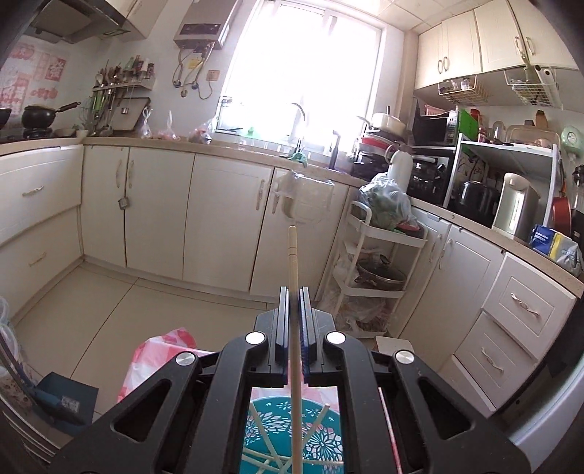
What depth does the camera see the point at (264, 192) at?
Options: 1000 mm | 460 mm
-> 1000 mm
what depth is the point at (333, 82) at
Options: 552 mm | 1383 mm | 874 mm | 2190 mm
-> 1383 mm
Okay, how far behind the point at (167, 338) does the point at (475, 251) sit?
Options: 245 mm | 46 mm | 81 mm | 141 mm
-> 245 mm
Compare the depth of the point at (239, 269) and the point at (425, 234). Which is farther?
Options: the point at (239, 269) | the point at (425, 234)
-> the point at (239, 269)
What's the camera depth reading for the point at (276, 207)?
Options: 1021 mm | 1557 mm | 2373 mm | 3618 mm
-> 1021 mm
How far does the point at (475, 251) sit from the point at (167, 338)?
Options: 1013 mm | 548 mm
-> 1013 mm
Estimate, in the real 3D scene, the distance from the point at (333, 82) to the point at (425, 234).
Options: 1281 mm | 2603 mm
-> 1281 mm
